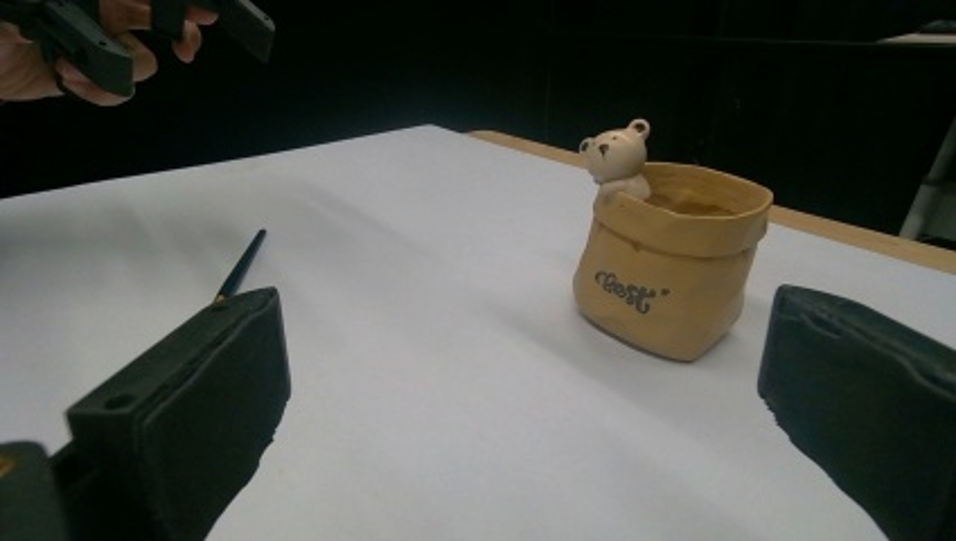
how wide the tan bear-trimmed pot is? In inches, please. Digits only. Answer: 2.9
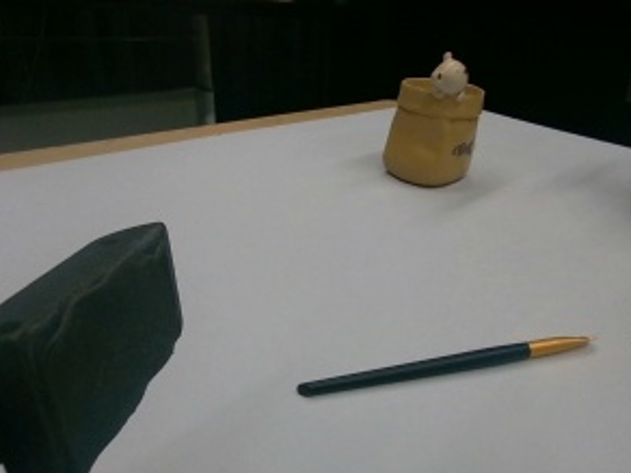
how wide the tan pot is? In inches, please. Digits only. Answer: 3.0
